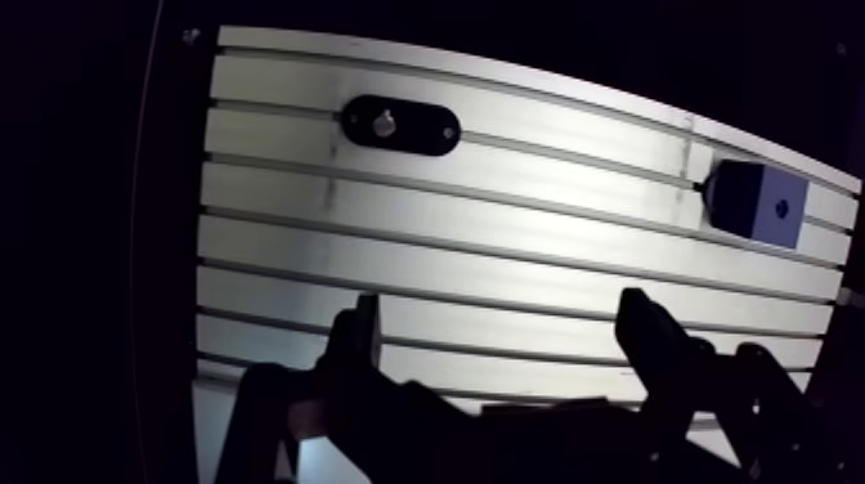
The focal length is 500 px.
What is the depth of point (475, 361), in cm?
47.9
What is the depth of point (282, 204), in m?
0.438
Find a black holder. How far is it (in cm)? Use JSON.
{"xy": [433, 131], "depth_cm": 41.9}
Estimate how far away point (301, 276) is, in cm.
45.7
